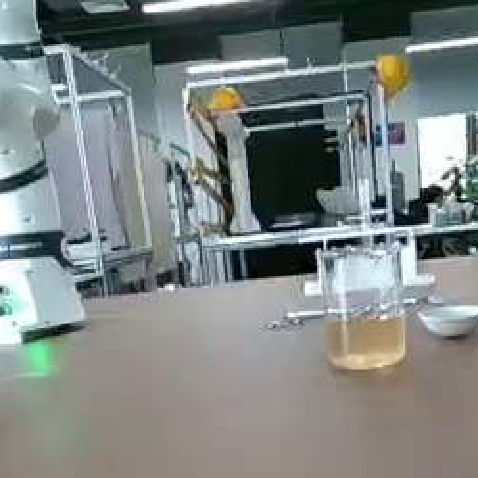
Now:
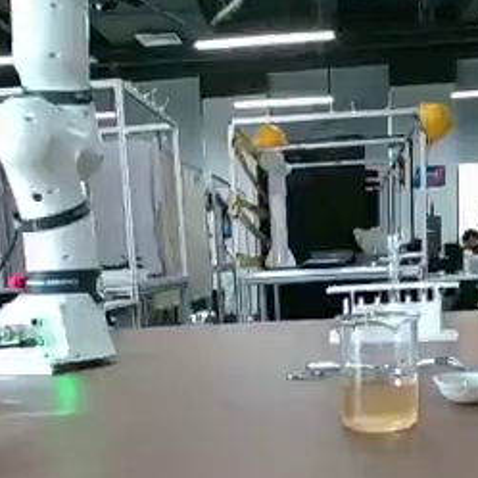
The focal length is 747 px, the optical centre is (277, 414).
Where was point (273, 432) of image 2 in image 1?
[258, 377]
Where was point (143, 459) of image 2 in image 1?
[125, 410]
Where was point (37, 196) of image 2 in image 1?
out of view
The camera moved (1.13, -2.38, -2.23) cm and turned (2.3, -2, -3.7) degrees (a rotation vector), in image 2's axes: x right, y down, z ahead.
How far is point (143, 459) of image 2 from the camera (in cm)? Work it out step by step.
Match in image 1: (125, 410)
Lens distortion: small
With the camera's turn undone = (125, 410) rotated by (-2.3, 2, 3.7) degrees = (152, 431)
Shift in y = 431 - 459 = -28 px
Pixels from centre = 431 - 414 = 17 px
Depth = (focal length * move down - pixels from centre * move ahead) / shift = (747 * (-2.38) - 17 * (-2.23)) / (-28) = (-1777.86 - (-37.91)) / (-28) = -1739.95 / (-28) = 62.1 cm
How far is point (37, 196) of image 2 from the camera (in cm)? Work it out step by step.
Match in image 1: out of view, so can't triangulate
Depth by eye: about 108.9 cm
